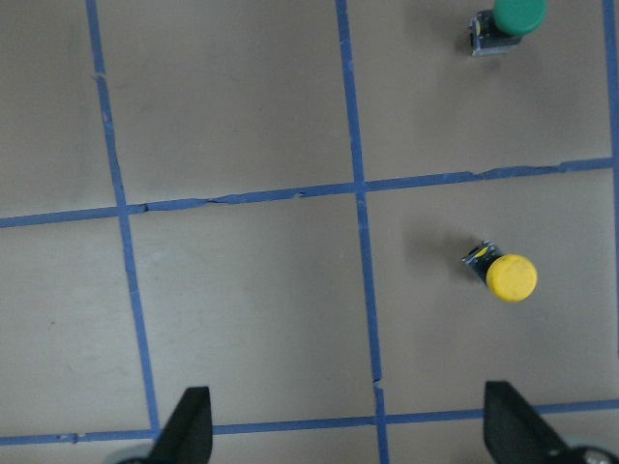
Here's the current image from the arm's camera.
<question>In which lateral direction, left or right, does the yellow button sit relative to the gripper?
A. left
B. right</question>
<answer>B</answer>
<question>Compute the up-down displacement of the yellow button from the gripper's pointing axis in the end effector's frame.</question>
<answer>up by 0.1 cm</answer>
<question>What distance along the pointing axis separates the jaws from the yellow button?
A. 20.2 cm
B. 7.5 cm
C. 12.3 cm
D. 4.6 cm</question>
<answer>A</answer>
